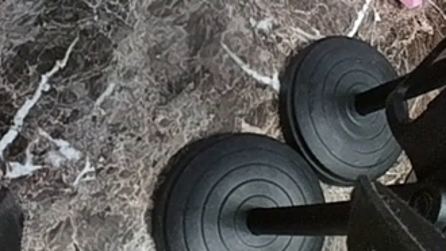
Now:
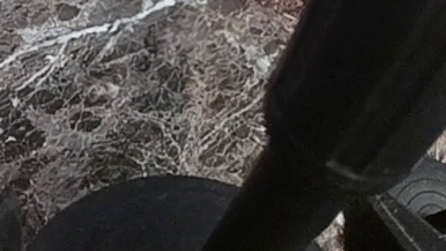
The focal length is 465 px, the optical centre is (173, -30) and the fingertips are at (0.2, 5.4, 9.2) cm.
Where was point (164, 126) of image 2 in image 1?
out of view
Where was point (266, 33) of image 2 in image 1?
out of view
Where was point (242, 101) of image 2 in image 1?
out of view
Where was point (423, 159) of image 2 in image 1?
[358, 40]
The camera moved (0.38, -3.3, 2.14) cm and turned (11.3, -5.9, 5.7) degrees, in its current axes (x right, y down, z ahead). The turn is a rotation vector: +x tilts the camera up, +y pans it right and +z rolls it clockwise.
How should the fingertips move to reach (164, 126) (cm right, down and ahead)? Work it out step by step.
In image 1: out of view, so can't triangulate
Depth by eye: about 28.2 cm
Right of the camera: about -0.6 cm
Down from the camera: about 9.9 cm
Offset = (right, down, depth) - fingertips = (-0.6, 9.9, 28.2) - (0.2, 5.4, 9.2) = (-0.8, 4.5, 19.0) cm
Would closing now pinch that exact spot? no
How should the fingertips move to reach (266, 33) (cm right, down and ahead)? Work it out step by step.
In image 1: out of view, so can't triangulate
Depth by eye: about 34.5 cm
Right of the camera: about 7.0 cm
Down from the camera: about 4.8 cm
Offset = (right, down, depth) - fingertips = (7.0, 4.8, 34.5) - (0.2, 5.4, 9.2) = (6.8, -0.6, 25.3) cm
Would closing now pinch that exact spot? no
